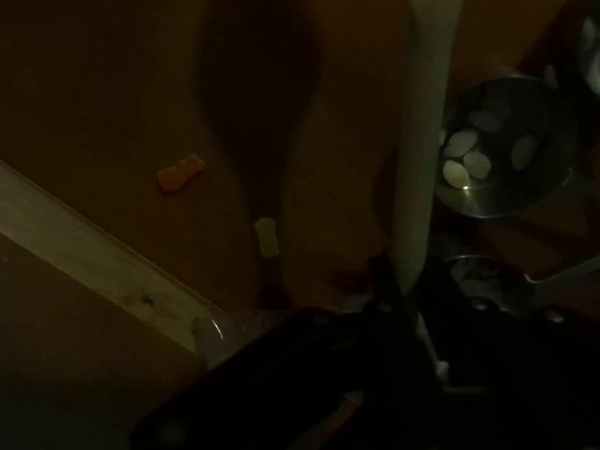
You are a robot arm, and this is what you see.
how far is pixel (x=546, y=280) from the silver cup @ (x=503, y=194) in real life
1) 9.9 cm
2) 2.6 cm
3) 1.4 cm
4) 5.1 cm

4

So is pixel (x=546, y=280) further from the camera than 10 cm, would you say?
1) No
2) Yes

2

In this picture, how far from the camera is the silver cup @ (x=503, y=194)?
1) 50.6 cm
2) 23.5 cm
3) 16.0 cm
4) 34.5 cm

2

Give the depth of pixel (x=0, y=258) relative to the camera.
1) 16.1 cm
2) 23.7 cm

2

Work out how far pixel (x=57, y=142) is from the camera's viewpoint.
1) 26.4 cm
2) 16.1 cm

1

